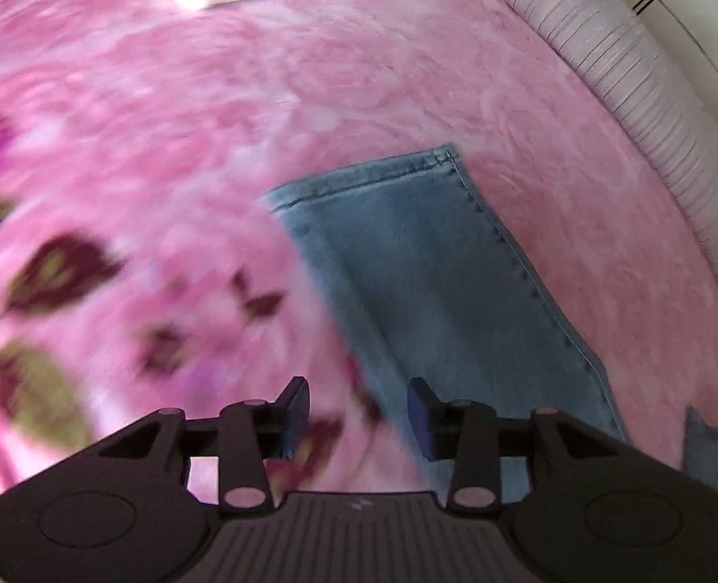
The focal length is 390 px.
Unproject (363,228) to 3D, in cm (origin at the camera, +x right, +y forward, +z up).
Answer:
(0.3, 23.1, 3.7)

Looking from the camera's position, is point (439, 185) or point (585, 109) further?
point (585, 109)

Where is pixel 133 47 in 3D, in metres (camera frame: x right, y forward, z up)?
(-0.156, 0.204, 0.170)

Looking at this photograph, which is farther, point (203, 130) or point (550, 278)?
point (550, 278)

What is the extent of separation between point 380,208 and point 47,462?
0.230 m

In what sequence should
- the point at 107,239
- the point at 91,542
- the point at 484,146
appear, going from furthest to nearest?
the point at 484,146
the point at 107,239
the point at 91,542

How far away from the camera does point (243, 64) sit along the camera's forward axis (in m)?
0.238

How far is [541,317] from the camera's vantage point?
269 millimetres

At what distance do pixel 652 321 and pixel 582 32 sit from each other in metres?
0.440

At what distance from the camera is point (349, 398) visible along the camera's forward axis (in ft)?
0.632

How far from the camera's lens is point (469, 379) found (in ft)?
0.740

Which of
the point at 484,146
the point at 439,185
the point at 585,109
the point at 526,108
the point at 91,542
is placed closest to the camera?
the point at 91,542

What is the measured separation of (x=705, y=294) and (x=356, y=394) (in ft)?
2.024

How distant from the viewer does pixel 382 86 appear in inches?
11.38

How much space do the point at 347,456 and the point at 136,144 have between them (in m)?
0.201

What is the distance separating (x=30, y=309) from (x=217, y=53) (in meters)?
0.205

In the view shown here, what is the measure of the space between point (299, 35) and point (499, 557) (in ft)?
1.125

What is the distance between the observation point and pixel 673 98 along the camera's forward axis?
434 mm

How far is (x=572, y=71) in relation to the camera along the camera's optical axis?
0.481m

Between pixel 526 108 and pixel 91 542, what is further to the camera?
pixel 526 108

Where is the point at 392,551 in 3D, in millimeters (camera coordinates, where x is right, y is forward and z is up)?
(5, 49, -38)

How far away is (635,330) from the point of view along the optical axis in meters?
0.332

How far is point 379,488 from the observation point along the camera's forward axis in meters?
0.181
